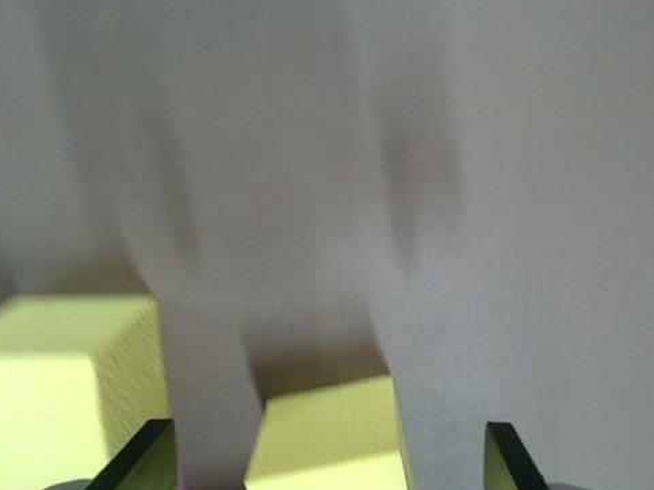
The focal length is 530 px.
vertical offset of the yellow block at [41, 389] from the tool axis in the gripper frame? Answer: up by 1.6 centimetres
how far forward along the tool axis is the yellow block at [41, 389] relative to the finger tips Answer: about 1.1 centimetres
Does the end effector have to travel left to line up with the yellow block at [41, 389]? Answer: yes
